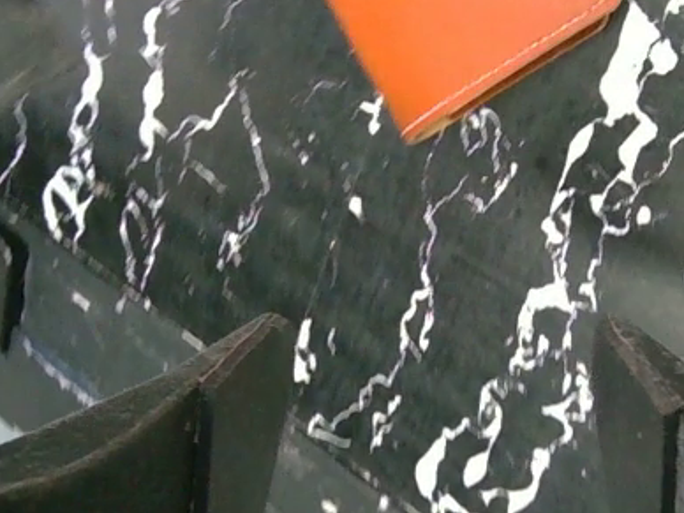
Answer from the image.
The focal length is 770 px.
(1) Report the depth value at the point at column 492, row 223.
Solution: 232 mm
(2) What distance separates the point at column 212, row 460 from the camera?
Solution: 109 mm
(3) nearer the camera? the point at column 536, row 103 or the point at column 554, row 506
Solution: the point at column 536, row 103
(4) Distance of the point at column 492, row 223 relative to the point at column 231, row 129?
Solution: 107 mm
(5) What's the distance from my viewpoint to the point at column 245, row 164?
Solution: 287 mm
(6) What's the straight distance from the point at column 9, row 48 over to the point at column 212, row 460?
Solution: 115 mm
